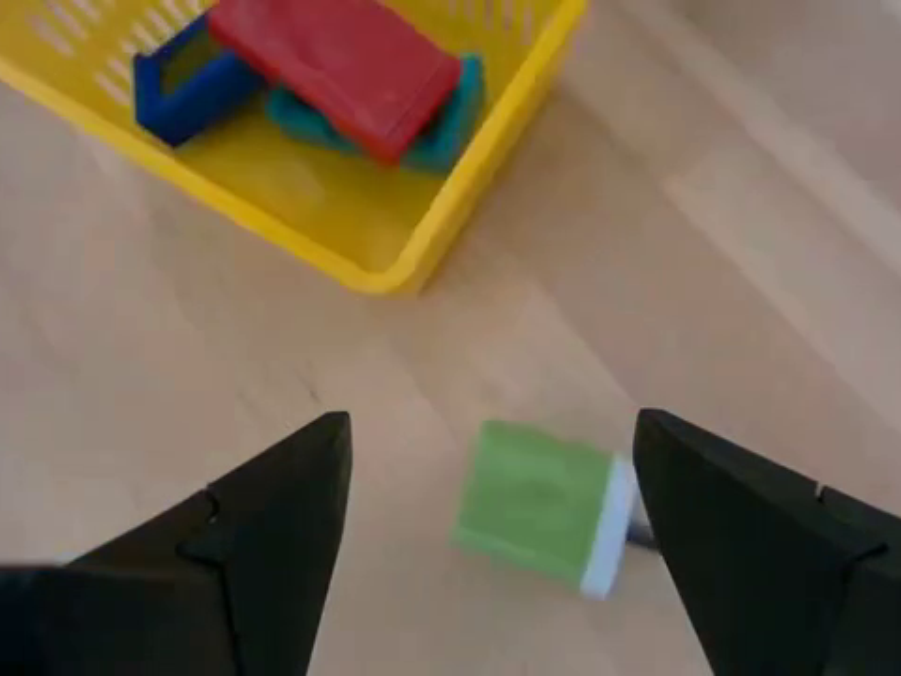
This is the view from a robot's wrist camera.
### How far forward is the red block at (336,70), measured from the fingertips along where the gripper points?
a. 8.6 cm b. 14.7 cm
a. 8.6 cm

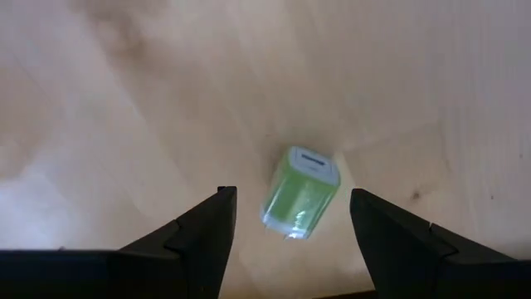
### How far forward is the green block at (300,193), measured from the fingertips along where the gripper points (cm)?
1.3 cm

